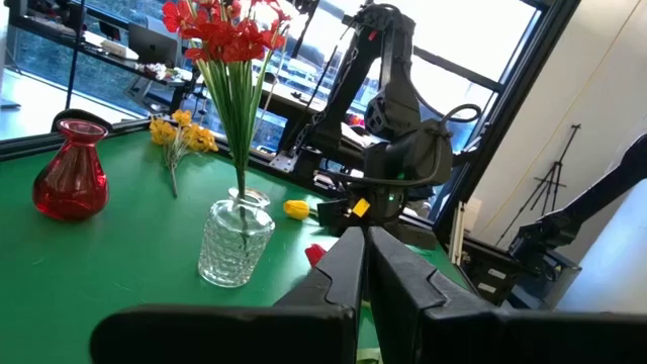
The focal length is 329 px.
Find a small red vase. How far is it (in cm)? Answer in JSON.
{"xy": [70, 182], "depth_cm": 34.9}
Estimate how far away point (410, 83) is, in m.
0.479
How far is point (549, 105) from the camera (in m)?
3.020
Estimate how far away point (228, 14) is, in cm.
28.9
